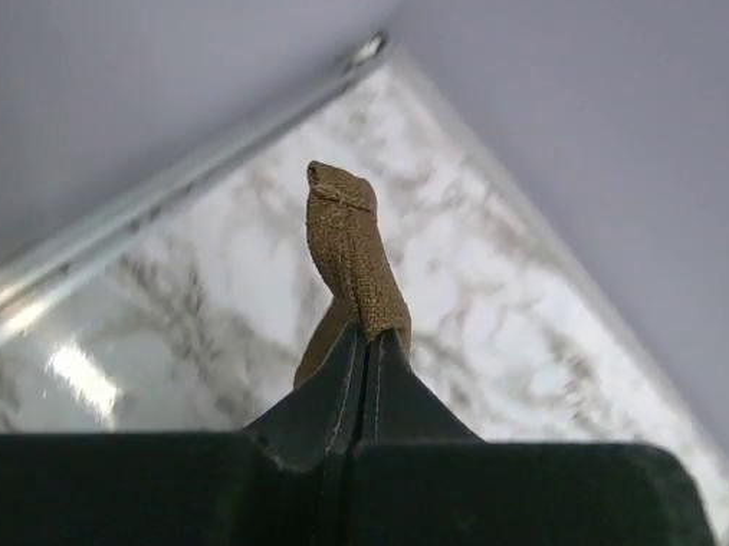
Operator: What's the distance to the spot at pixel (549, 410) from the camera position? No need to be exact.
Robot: approximately 60cm
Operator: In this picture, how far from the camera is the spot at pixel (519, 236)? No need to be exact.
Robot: approximately 65cm
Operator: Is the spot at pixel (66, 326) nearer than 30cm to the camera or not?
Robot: no
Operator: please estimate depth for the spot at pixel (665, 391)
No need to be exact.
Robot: approximately 69cm
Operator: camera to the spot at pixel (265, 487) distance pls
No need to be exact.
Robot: approximately 4cm
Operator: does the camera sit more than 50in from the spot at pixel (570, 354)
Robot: no
